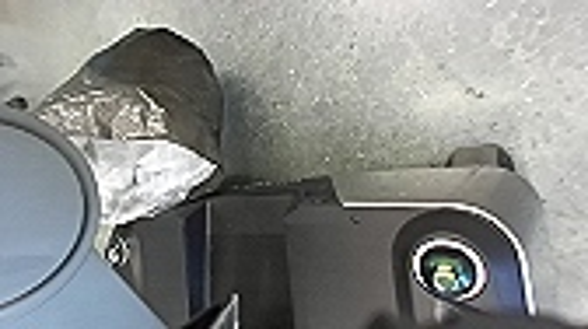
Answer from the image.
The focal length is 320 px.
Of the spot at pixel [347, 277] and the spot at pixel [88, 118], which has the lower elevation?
The spot at pixel [347, 277].
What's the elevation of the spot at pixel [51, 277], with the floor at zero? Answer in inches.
19.5 inches.
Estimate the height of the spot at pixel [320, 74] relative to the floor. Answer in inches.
0.0 inches.
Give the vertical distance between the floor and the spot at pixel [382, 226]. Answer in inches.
10.6 inches.
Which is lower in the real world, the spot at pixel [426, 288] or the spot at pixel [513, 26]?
The spot at pixel [513, 26].
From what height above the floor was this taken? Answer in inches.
22.0 inches.
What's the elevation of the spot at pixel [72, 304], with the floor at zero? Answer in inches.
19.1 inches.
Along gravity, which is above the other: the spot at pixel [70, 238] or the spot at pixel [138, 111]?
The spot at pixel [70, 238].
